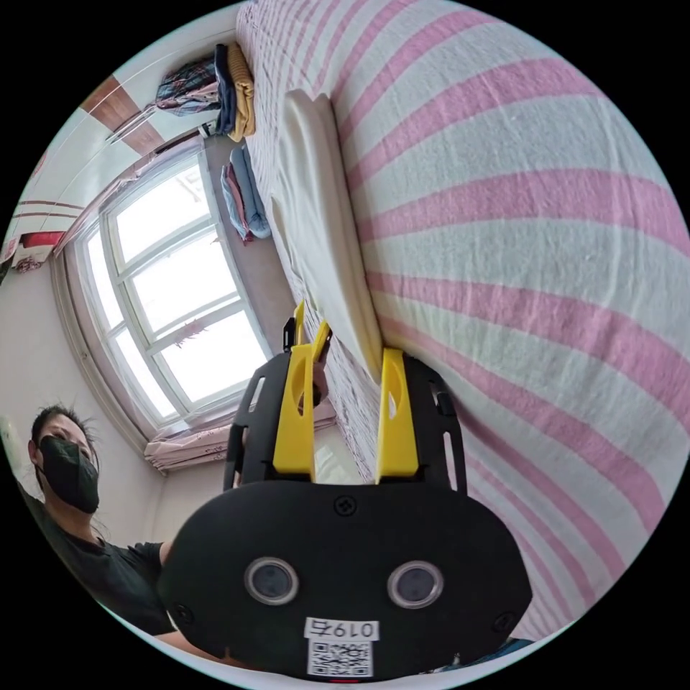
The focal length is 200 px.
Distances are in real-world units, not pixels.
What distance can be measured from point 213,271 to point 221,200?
2.153 ft

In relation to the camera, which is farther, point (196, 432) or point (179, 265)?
point (196, 432)

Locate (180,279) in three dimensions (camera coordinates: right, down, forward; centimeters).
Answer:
(-161.9, -67.6, 147.2)

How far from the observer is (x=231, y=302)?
67.27 inches

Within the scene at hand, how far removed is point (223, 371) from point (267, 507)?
241.3 centimetres

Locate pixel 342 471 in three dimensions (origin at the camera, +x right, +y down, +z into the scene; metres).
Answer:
(-0.044, 1.063, 1.583)

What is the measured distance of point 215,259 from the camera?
1.529 m

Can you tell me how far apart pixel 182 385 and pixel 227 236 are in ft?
5.825

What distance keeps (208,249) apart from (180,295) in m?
0.556

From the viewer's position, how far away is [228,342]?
1.879 meters

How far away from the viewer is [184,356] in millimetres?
1782

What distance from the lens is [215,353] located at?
1893 mm

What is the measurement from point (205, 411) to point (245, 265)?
67.62 inches

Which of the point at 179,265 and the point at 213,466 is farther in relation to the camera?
the point at 213,466

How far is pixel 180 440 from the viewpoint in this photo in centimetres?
165.3

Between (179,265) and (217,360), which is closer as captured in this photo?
(179,265)

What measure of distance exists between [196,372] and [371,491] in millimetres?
2545

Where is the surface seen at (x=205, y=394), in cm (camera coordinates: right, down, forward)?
(-173.7, 53.8, 206.0)

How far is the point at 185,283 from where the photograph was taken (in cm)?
152.8

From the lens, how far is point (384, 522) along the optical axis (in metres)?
0.040

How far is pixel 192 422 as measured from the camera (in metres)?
1.840
